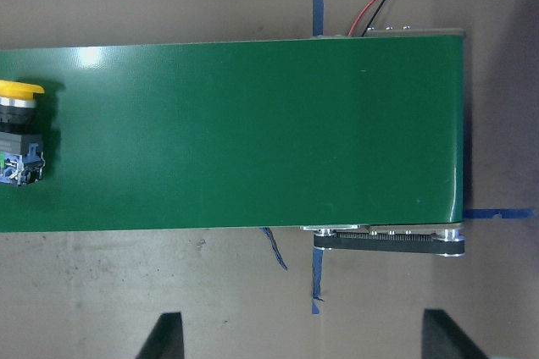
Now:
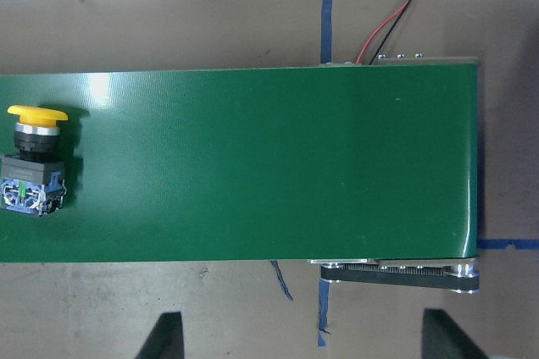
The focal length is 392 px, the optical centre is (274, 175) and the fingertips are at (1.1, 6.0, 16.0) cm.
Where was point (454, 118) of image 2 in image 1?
[441, 87]
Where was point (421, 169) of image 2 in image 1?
[409, 139]
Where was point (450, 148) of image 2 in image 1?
[437, 118]
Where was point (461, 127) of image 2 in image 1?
[448, 96]
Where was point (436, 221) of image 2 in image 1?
[423, 188]
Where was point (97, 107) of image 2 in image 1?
[75, 80]
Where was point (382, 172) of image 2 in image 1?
[371, 141]
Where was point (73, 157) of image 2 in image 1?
[50, 130]
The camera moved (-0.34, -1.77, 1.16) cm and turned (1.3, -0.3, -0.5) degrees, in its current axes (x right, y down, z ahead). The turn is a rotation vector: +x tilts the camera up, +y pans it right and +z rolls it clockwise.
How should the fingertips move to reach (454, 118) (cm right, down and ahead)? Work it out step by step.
Same point in image 1: (441, 87)
Lens distortion: small
With the camera's turn undone = (441, 87) rotated by (-1.3, 0.3, 0.5) degrees = (443, 98)
Disparity in y = 98 - 118 = -20 px
Pixels from centre = 98 - 175 = -77 px
Depth = (focal length × move down - pixels from centre × move ahead) / disparity = (392 × (-1.77) - (-77) × 1.16) / (-20) = (-693.84 - (-89.32)) / (-20) = -604.52 / (-20) = 30.2 cm
Right of the camera = (x - centre x) × depth / focal length = (454 - 274) × 30.2 / 392 = 13.9 cm
Down from the camera = (y - centre y) × depth / focal length = (118 - 175) × 30.2 / 392 = -4.4 cm
Offset = (right, down, depth) - fingertips = (13.9, -4.4, 30.2) - (1.1, 6.0, 16.0) = (12.8, -10.4, 14.2) cm
If I closed now, would that point be between the fingertips? no
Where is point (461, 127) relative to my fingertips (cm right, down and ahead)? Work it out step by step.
Same point in image 1: (448, 96)
Lens distortion: small
With the camera's turn undone = (448, 96) rotated by (-1.3, 0.3, 0.5) degrees = (450, 107)
Disparity in y = 107 - 127 = -20 px
Pixels from centre = 107 - 175 = -68 px
Depth = (focal length × move down - pixels from centre × move ahead) / disparity = (392 × (-1.77) - (-68) × 1.16) / (-20) = (-693.84 - (-78.88)) / (-20) = -614.96 / (-20) = 30.7 cm
Right of the camera = (x - centre x) × depth / focal length = (461 - 274) × 30.7 / 392 = 14.6 cm
Down from the camera = (y - centre y) × depth / focal length = (127 - 175) × 30.7 / 392 = -3.8 cm
Offset = (right, down, depth) - fingertips = (14.6, -3.8, 30.7) - (1.1, 6.0, 16.0) = (13.5, -9.8, 14.7) cm
If I closed now, would that point be between the fingertips? no
